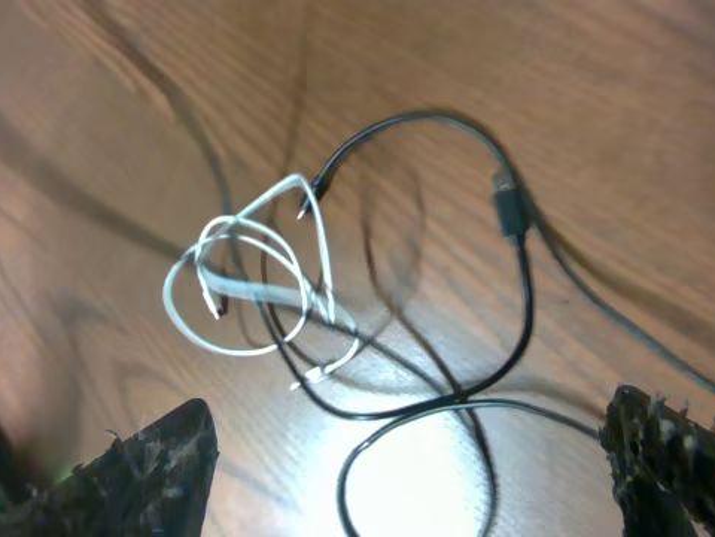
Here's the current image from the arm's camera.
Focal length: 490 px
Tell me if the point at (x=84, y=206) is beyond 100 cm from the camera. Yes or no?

No

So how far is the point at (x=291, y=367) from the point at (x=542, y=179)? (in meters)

0.219 m

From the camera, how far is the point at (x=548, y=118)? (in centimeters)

28.4 cm

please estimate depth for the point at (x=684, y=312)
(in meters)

0.246 m

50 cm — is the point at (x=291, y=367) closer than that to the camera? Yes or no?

Yes

